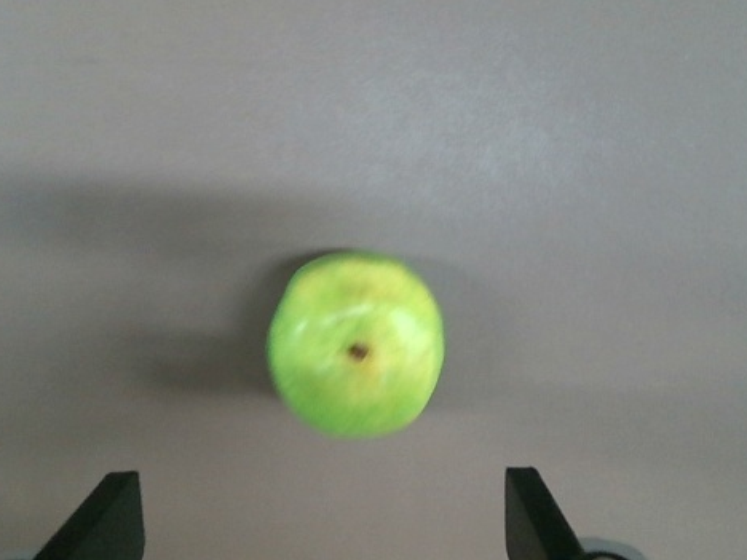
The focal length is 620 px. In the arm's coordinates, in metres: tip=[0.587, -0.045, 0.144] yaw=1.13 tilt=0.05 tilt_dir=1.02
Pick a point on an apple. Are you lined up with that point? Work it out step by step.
Apple: pixel (355, 332)
Spot straight below the gripper: (324, 383)
Gap right in the picture ≈ 0.013 m
Gap up in the picture ≈ 0.020 m
Picture right, in the arm's axes = (cos(yaw), sin(yaw)) = (cos(1.13), sin(1.13)) = (0.427, 0.904)
Picture up, in the arm's axes = (-sin(yaw), cos(yaw)) = (-0.904, 0.427)
Move = gap right × picture right + gap up × picture up = 0.013 × (0.427, 0.904) + 0.020 × (-0.904, 0.427) = (-0.013, 0.020) m
Target = tip + move = (0.587, -0.045) + (-0.013, 0.020) = (0.574, -0.025) m
Distance to move = √((-0.013)² + 0.020²) = 0.024 m
Lined up (within 0.02 m)? 0.024 ≥ 0.02, so no
